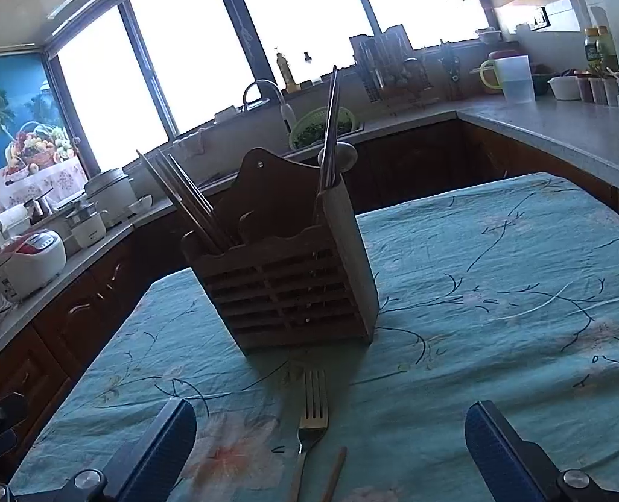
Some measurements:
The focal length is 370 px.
The fork @ (313, 419) sits 9.9 inches from the camera.
The camera is separated from the slatted wooden utensil holder @ (287, 285) by 12.4 inches.
Going straight from the fork @ (313, 419) to the floral tablecloth @ (531, 309) covers 7.8 inches.
From where the picture was taken, the spot at (426, 97) is about 65.5 inches away.
